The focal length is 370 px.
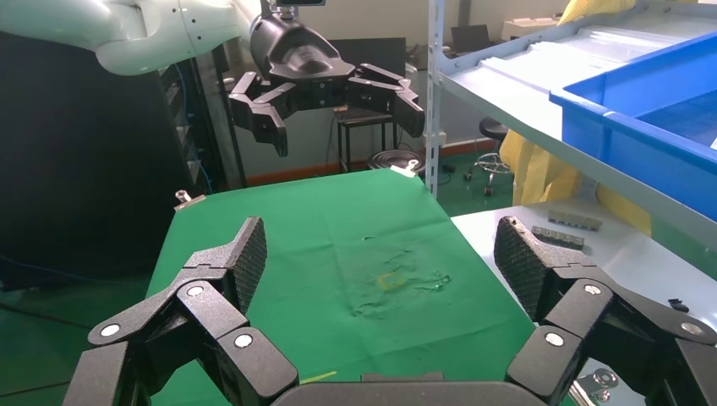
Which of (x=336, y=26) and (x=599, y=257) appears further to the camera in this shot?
(x=336, y=26)

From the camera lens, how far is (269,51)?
1.101 ft

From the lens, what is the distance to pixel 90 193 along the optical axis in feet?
5.155

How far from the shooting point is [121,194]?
1607mm

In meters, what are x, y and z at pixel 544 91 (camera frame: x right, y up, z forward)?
(0.284, 0.178, 0.566)

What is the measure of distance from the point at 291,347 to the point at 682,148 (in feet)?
1.567

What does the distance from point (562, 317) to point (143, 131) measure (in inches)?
67.85

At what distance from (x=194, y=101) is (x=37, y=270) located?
1092 millimetres

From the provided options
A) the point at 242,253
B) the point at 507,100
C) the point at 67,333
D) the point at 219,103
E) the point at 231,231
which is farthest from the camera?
the point at 219,103

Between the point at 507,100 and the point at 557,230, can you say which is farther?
the point at 557,230

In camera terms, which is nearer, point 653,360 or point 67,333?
point 653,360

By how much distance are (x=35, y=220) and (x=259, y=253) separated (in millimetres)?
1987

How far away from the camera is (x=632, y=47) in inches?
25.57

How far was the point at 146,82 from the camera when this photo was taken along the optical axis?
1408 mm

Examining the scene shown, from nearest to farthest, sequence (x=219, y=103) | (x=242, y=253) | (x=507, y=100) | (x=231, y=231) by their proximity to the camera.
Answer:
(x=242, y=253)
(x=507, y=100)
(x=231, y=231)
(x=219, y=103)

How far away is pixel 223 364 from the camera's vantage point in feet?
0.272

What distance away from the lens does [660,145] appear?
0.983 ft

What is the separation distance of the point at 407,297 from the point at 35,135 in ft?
5.309

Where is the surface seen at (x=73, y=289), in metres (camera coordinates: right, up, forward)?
(-1.425, -0.410, 1.807)

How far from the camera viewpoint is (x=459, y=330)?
1.688 ft

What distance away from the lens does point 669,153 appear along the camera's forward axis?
0.298 m

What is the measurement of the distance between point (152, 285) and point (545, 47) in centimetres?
86.5

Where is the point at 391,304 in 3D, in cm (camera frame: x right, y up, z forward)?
(4.7, -14.9, 56.3)
